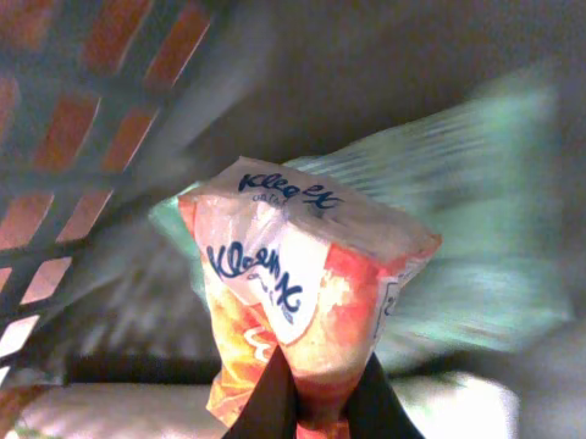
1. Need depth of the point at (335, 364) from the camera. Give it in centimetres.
It's 6.9 cm away.
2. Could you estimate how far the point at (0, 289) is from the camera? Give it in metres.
It's 0.154 m away.
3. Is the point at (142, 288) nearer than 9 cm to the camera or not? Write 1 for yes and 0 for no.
0
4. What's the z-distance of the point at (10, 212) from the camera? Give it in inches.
The camera is 5.2 in from the point at (10, 212).
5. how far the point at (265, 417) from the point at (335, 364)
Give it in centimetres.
I'd say 1.5 cm.
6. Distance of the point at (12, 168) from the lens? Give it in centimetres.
It's 12.1 cm away.
